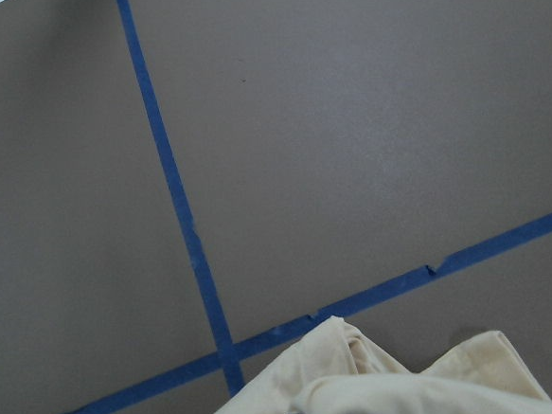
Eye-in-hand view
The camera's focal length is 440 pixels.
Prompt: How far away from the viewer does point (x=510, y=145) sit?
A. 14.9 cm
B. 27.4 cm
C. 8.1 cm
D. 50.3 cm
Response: B

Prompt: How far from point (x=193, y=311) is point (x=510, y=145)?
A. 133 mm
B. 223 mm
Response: B

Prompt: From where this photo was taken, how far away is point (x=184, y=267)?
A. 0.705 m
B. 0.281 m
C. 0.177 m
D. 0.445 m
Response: B

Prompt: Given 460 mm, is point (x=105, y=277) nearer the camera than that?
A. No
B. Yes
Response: B

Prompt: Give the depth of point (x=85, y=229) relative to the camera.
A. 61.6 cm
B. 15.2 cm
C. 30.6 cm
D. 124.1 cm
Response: C

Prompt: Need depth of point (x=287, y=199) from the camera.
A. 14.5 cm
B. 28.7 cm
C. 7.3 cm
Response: B

